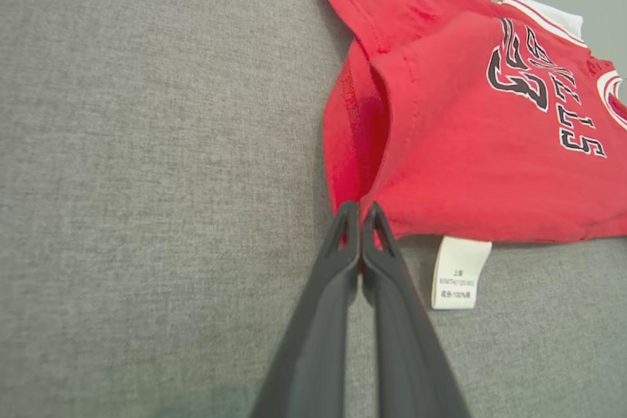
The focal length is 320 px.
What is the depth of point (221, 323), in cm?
10.4
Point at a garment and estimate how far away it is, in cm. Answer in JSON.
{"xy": [486, 137], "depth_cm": 19.9}
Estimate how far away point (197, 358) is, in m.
0.098
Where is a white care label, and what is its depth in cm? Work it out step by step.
Position in the image: (463, 253)
Opposite edges: (452, 309), (467, 239)
Span in pixels = sqrt((467 - 452)^2 + (309 - 239)^2) = 72 px
True span: about 3.5 cm
Depth = focal length * true span / span in pixels = 320 * 3.5 / 72 = 15.6 cm
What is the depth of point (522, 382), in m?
0.146
